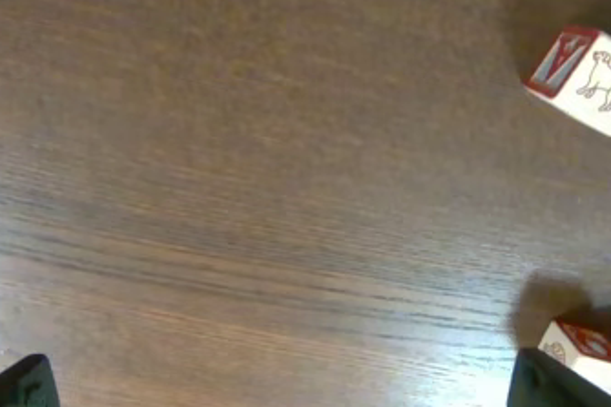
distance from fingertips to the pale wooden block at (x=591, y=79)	18cm
